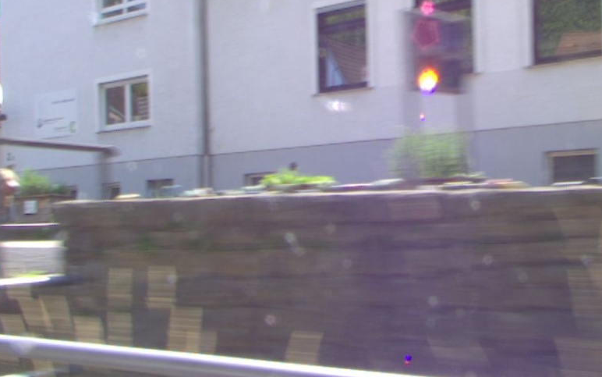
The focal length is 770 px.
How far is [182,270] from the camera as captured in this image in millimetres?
4416

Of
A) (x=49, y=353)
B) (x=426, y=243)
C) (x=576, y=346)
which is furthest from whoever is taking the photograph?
(x=49, y=353)

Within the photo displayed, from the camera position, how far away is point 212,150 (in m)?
19.0

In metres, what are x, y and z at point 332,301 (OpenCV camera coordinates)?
(0.18, 0.59, 4.15)

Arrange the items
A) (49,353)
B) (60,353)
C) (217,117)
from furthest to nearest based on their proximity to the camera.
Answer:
(217,117)
(49,353)
(60,353)

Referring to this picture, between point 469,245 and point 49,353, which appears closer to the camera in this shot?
point 469,245

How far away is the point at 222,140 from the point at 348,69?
653 cm

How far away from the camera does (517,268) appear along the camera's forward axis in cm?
389

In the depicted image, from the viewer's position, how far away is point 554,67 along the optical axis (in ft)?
44.0

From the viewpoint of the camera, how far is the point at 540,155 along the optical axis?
1358 centimetres

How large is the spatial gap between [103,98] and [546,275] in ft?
61.9

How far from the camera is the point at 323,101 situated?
55.3 feet

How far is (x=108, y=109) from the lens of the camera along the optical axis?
21.5m

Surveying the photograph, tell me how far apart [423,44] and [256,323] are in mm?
2086

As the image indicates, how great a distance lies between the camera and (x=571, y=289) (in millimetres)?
3813

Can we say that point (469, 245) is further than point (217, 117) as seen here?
No

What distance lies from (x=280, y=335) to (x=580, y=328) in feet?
5.28

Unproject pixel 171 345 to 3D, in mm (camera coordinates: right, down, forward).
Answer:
(-707, 845, 4386)

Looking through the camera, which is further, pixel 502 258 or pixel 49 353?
pixel 49 353

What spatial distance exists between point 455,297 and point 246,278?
1170 millimetres

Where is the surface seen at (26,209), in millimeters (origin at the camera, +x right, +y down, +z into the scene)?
(-4913, 391, 14799)

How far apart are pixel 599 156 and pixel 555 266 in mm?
9884

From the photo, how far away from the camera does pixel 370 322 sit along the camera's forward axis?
4080mm
